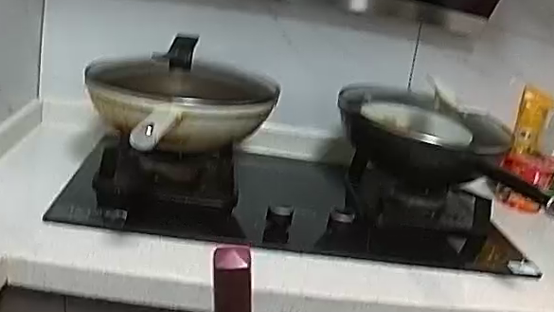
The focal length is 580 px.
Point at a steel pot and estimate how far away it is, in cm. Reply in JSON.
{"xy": [171, 101], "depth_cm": 82.3}
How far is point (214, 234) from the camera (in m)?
0.817
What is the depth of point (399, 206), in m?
0.967
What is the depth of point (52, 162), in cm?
99.7
